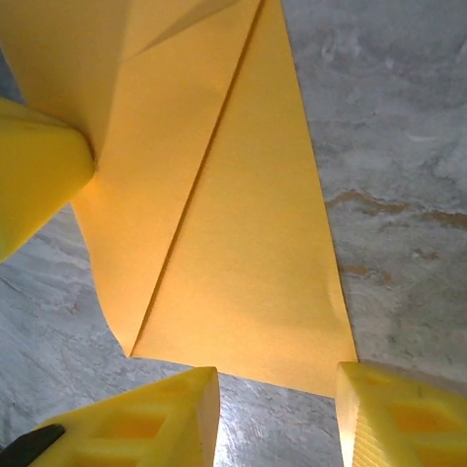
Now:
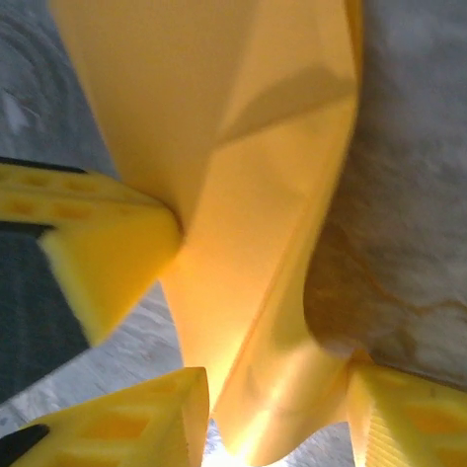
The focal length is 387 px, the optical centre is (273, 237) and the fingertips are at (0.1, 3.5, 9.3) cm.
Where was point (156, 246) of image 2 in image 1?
[66, 166]
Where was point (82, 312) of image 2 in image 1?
out of view
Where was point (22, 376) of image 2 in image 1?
out of view
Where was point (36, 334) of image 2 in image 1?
out of view
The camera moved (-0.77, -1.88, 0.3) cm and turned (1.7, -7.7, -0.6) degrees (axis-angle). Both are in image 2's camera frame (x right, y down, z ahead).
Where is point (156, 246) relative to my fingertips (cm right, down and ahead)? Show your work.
Same point in image 1: (66, 166)
Lens distortion: small
With the camera's turn undone = (66, 166) rotated by (-1.7, 7.7, 0.6) degrees = (130, 180)
Disparity in y = 180 - 246 = -66 px
Pixels from centre = 180 - 237 = -57 px
Depth = (focal length * move down - pixels from centre * move ahead) / disparity = (387 * (-1.88) - (-57) * 0.3) / (-66) = (-727.56 - (-17.1)) / (-66) = -710.46 / (-66) = 10.8 cm
Right of the camera = (x - centre x) * depth / focal length = (156 - 273) * 10.8 / 387 = -3.3 cm
Down from the camera = (y - centre y) * depth / focal length = (246 - 237) * 10.8 / 387 = 0.3 cm
Offset = (right, down, depth) - fingertips = (-3.3, 0.3, 10.8) - (0.1, 3.5, 9.3) = (-3.4, -3.2, 1.5) cm
Is that point where the fingertips would close? no
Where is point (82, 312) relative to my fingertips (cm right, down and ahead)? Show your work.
Same point in image 1: out of view, so can't triangulate
Estimated depth: about 9.7 cm
Right of the camera = (x - centre x) * depth / focal length = (82 - 273) * 9.7 / 387 = -4.8 cm
Down from the camera = (y - centre y) * depth / focal length = (312 - 237) * 9.7 / 387 = 1.9 cm
Offset = (right, down, depth) - fingertips = (-4.8, 1.9, 9.7) - (0.1, 3.5, 9.3) = (-4.9, -1.6, 0.4) cm
Is that point where the fingertips would close? maybe
